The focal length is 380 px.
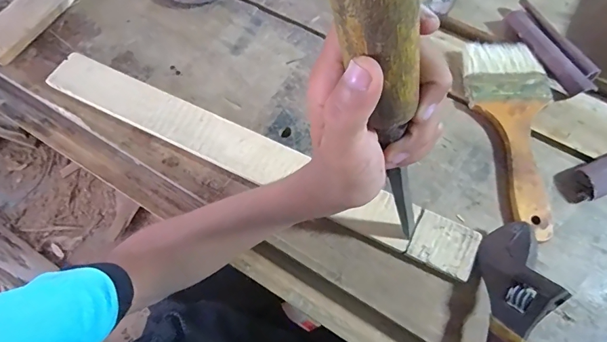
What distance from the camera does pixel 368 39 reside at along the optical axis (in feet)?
0.444

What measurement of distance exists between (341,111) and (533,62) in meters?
0.300

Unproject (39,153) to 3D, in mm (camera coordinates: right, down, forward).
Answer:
(-930, -61, 1353)

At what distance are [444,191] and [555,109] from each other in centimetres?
13.4

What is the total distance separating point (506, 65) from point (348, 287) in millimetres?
250

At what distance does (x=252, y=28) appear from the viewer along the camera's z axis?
1.313ft

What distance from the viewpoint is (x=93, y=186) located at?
1295mm

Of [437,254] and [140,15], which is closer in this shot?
[437,254]

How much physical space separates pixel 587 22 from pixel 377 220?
11.94 inches

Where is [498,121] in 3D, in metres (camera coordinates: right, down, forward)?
(0.172, -0.044, 0.339)

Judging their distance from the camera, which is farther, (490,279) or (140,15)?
(140,15)

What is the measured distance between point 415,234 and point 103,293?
0.762ft

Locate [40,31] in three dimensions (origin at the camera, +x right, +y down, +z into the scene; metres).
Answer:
(-0.275, -0.145, 0.401)

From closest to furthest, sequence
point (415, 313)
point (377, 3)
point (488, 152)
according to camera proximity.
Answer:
point (377, 3) < point (415, 313) < point (488, 152)

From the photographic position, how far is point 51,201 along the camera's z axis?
1.290 metres

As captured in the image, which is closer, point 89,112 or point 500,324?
point 500,324

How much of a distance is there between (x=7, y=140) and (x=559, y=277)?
64.91 inches

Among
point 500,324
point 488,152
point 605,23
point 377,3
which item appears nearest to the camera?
point 377,3

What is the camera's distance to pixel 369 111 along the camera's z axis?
5.94 inches

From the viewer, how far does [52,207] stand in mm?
1289

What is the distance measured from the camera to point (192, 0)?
0.403 m

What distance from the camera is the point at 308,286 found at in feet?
1.063

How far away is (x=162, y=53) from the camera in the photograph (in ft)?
1.288
